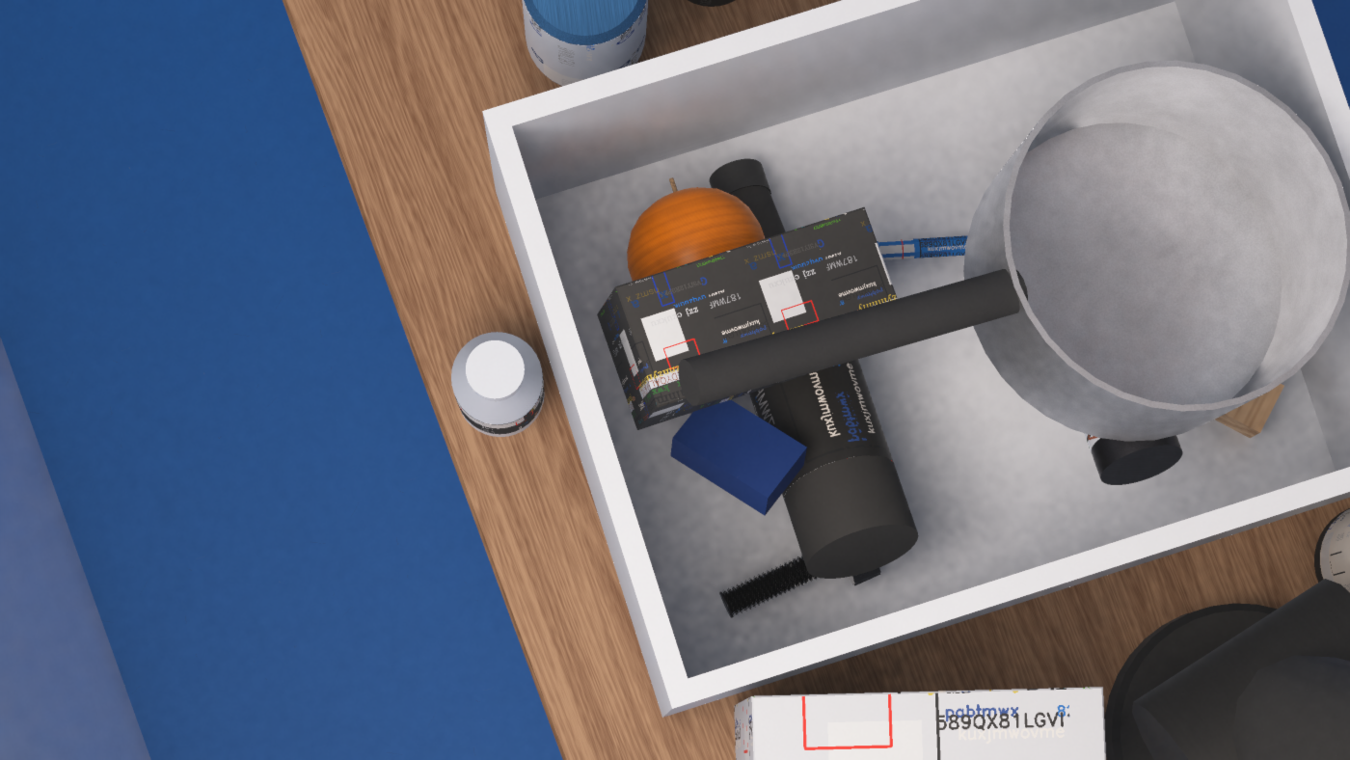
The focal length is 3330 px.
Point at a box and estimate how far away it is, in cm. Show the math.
Pixel: (737, 305)
Endpoints: (615, 362), (887, 272)
Apparent span = √((887 − 615)² + (362 − 272)²) = 287 px
True span ≈ 14.4 cm
Depth = focal length × true span / apparent span = 3330 × 14.4 / 287 = 167.1 cm
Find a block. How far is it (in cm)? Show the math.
Pixel: (739, 453)
Endpoints: (687, 419), (789, 483)
Apparent span = √((789 − 687)² + (483 − 419)²) = 120 px
True span ≈ 6.2 cm
Depth = focal length × true span / apparent span = 3330 × 6.2 / 120 = 172.1 cm
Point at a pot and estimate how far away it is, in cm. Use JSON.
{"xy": [1120, 262], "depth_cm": 165.7}
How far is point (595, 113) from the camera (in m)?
1.633
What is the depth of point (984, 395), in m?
1.808
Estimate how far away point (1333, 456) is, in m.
1.804
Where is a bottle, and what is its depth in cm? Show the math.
Pixel: (498, 384)
Endpoints: (455, 395), (542, 373)
Apparent span = √((542 − 455)² + (395 − 373)²) = 90 px
True span ≈ 4.6 cm
Depth = focal length × true span / apparent span = 3330 × 4.6 / 90 = 170.2 cm
